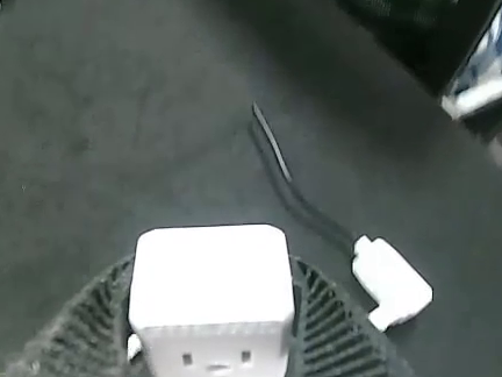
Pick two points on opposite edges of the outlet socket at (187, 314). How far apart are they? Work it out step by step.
Actual size ≈ 3.4 cm
Opposite edges: (129, 317), (294, 310)
Apparent size = √((294 - 129)² + (317 - 310)²) = 165 px
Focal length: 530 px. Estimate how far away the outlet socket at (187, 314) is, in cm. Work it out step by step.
Depth = focal length · actual size / apparent size = 530 · 3.4 / 165 = 10.9 cm
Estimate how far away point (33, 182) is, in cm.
35.5
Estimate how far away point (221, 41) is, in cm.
44.0
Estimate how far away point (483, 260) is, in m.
0.40
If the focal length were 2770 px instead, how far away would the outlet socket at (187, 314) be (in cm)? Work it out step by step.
Depth = focal length · actual size / apparent size = 2770 · 3.4 / 165 = 57.1 cm
